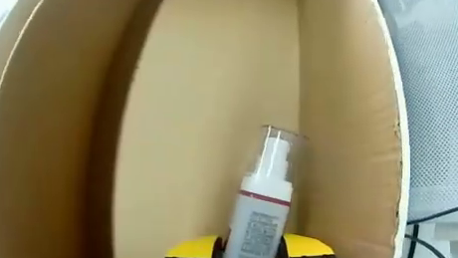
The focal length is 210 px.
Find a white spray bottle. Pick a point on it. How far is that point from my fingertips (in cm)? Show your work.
Where the fingertips would meet: at (246, 224), depth ≈ 12.4 cm
White spray bottle: at (255, 236), depth ≈ 9.4 cm
Forward = object depth - fingertip depth = 9.4 - 12.4 = -3.0 cm
Right of the fingertips ≈ 0.5 cm
Down from the fingertips ≈ -0.6 cm
Distance = sqrt(forward^2 + right^2 + down^2) = sqrt((-3.0)^2 + 0.5^2 + (-0.6)^2) = 3.1 cm
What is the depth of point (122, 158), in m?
0.121
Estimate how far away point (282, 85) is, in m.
0.154
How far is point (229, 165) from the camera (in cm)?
13.6
